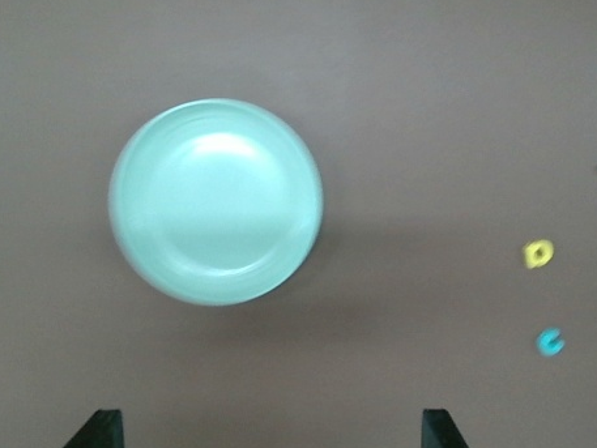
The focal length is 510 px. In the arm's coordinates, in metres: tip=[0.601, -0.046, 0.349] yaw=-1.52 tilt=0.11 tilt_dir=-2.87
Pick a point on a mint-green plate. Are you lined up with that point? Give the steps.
Mint-green plate: pixel (216, 187)
Where the gripper would land: (286, 223)
Gap right in the picture ~ -0.069 m
Gap up in the picture ~ 0.038 m
Picture right, in the arm's axes = (cos(yaw), sin(yaw)) = (cos(-1.52), sin(-1.52)) = (0.051, -0.999)
Picture up, in the arm's axes = (-sin(yaw), cos(yaw)) = (0.999, 0.051)
Move = gap right * picture right + gap up * picture up = -0.069 * (0.051, -0.999) + 0.038 * (0.999, 0.051) = (0.034, 0.071) m
New position = tip + move = (0.601, -0.046) + (0.034, 0.071) = (0.635, 0.025) m
Distance to move = sqrt(0.034**2 + 0.071**2) = 0.079 m
Lined up (within 0.02 m)? 0.079 >= 0.02, so no
